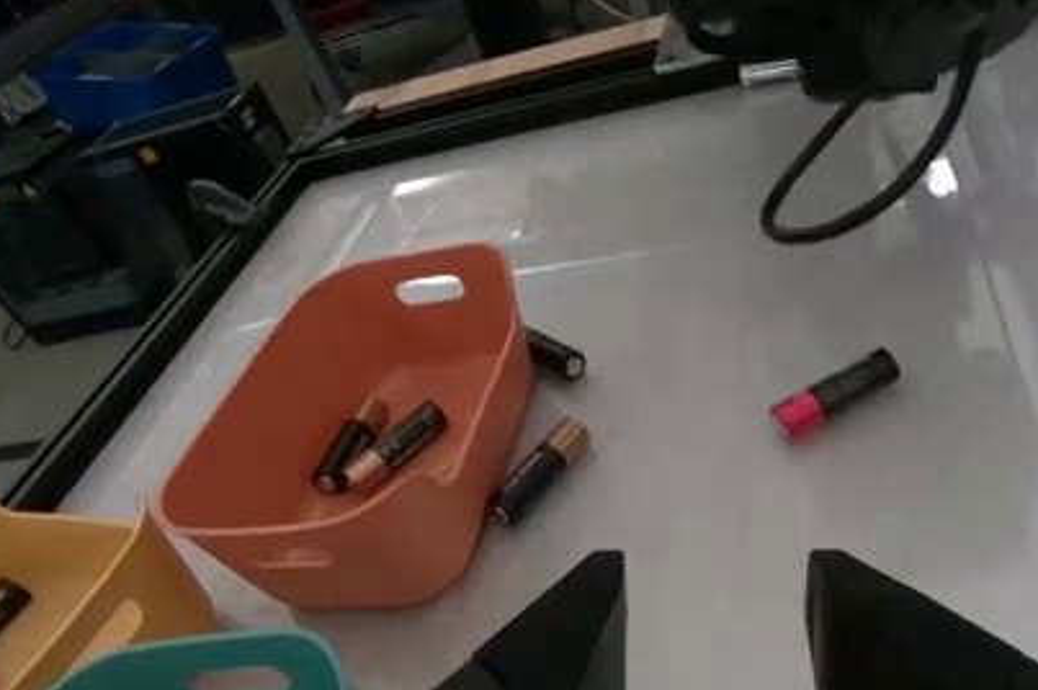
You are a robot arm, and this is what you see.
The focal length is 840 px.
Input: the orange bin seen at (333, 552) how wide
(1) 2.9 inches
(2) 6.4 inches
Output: (2)
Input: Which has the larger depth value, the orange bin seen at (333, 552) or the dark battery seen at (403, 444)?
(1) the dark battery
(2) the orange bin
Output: (1)
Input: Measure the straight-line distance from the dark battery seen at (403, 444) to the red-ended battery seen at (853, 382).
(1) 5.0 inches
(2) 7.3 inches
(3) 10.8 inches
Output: (2)
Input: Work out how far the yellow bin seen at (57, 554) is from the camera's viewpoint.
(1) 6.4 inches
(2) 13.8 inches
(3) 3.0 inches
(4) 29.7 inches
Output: (2)
